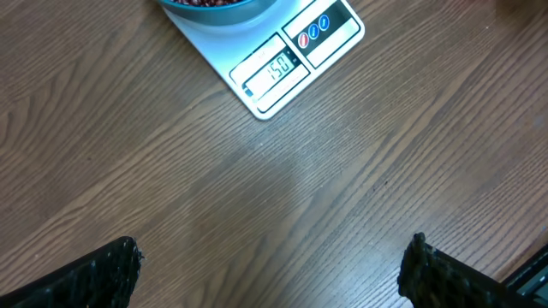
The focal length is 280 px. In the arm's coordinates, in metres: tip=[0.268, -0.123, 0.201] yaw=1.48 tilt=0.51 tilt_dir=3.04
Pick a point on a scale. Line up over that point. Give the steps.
Scale: at (294, 52)
Going straight down, the gripper lands at: (273, 195)
Error right in the picture ≈ 0.021 m
Error up in the picture ≈ 0.152 m
Picture right, in the arm's axes = (cos(yaw), sin(yaw)) = (cos(1.48), sin(1.48)) = (0.091, 0.996)
Picture up, in the arm's axes = (-sin(yaw), cos(yaw)) = (-0.996, 0.091)
Move = error right · picture right + error up · picture up = 0.021 · (0.091, 0.996) + 0.152 · (-0.996, 0.091) = (-0.149, 0.035) m
Goal = tip + move = (0.268, -0.123) + (-0.149, 0.035) = (0.119, -0.088) m
Length of the move = √((-0.149)² + 0.035²) = 0.153 m
Lined up already (within 0.02 m)? 0.153 ≥ 0.02, so no
